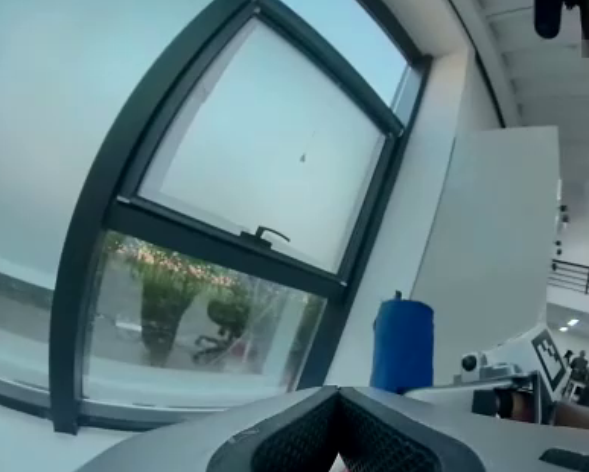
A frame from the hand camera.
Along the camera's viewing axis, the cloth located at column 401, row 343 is 14.5 cm out.
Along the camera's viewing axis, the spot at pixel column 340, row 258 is 100.0 cm out.
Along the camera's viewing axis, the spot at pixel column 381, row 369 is 14.4 cm out.
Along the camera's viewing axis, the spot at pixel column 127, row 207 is 57.8 cm out.
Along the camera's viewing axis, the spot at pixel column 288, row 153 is 85.9 cm out.
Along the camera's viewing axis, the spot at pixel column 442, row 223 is 77.2 cm out.
